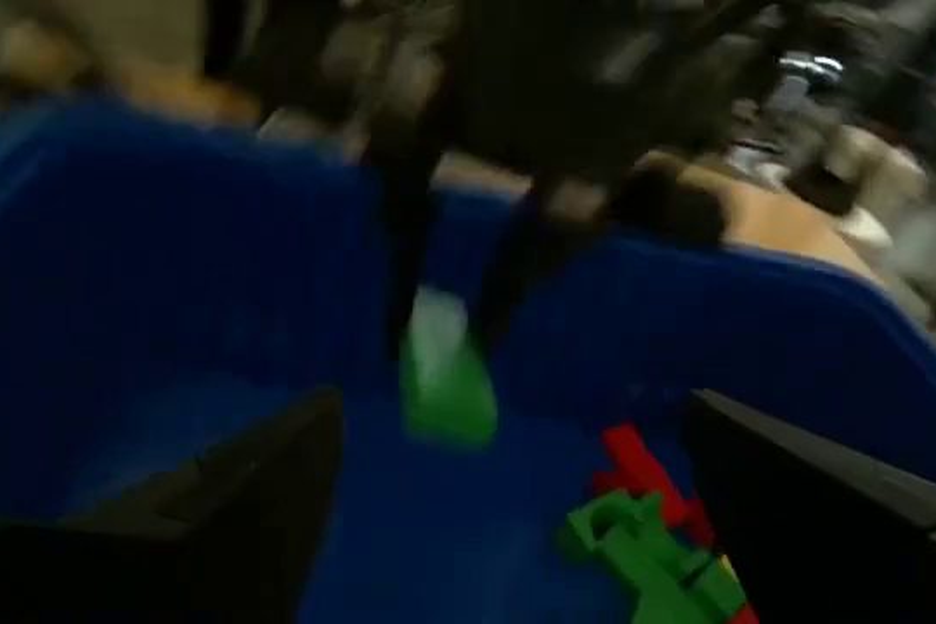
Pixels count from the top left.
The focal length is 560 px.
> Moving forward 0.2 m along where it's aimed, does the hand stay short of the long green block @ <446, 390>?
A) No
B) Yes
A
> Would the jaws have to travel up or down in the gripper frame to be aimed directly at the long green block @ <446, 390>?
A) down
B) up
A
